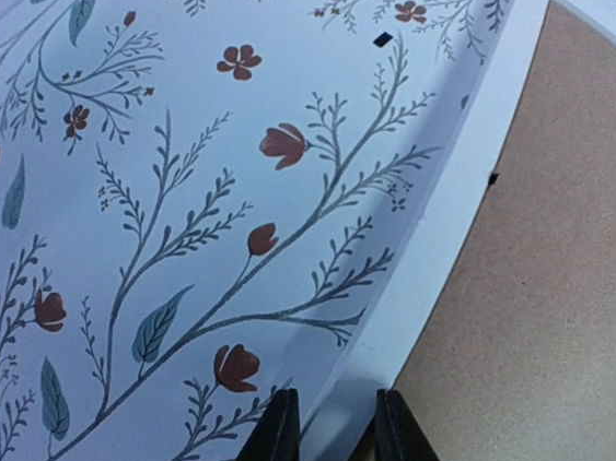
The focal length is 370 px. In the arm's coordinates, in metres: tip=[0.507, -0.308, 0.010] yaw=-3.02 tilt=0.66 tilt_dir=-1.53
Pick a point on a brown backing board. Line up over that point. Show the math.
Brown backing board: pixel (544, 375)
Spot straight below the gripper: (336, 401)
Error right in the image ≈ 0.071 m
Error up in the image ≈ 0.000 m
Image right, in the arm's axes = (cos(yaw), sin(yaw)) = (cos(-3.02), sin(-3.02)) = (-0.993, -0.121)
Image up, in the arm's axes = (-sin(yaw), cos(yaw)) = (0.121, -0.993)
Move = error right * image right + error up * image up = 0.071 * (-0.993, -0.121) + 0.000 * (0.121, -0.993) = (-0.071, -0.009) m
New position = tip + move = (0.507, -0.308) + (-0.071, -0.009) = (0.436, -0.317) m
Distance to move = sqrt((-0.071)^2 + (-0.009)^2) = 0.072 m
Lined up already (within 0.02 m)? 0.072 >= 0.02, so no
